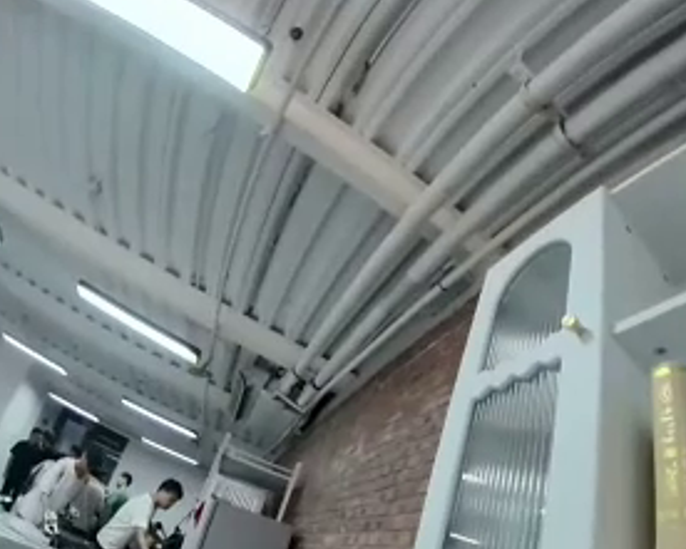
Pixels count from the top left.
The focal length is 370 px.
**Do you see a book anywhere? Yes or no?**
yes

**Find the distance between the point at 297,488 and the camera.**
2.98 m

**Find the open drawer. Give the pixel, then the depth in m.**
no open drawer visible

